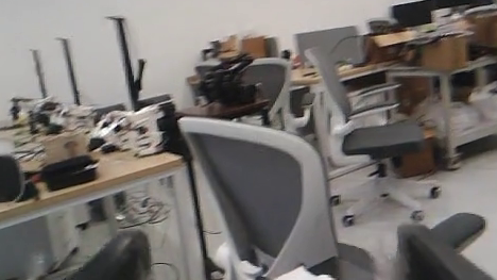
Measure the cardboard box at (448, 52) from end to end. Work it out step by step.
Physical span: about 28.9 cm
Endpoints: (422, 55), (467, 51)
Span in the image = sqrt((467 - 422)^2 + (55 - 51)^2) = 45 px
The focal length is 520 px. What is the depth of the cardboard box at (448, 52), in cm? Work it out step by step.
Distance from the camera = focal length * physical span / span in the image = 520 * 28.9 / 45 = 334.0 cm
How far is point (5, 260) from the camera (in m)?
2.833
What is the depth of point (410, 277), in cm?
10.8
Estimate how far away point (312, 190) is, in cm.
100.7
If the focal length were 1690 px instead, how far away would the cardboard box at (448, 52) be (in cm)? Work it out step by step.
Distance from the camera = focal length * physical span / span in the image = 1690 * 28.9 / 45 = 1085.4 cm
